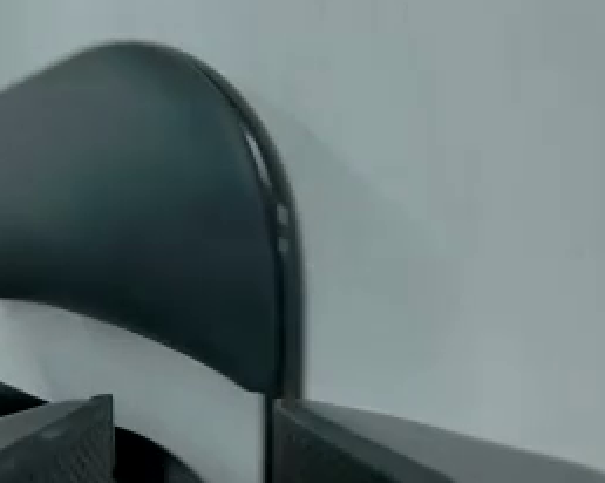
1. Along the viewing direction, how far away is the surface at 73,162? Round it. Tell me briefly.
I'd estimate 18cm.
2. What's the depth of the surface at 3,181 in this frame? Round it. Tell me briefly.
19cm.
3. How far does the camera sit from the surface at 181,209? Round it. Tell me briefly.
About 17cm from the camera.
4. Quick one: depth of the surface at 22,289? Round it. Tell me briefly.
19cm.
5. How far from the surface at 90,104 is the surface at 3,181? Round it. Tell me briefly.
About 10cm, straight-line.
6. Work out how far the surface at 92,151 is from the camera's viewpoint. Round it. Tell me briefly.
Roughly 17cm.
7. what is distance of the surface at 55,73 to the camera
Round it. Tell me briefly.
Close to 17cm.
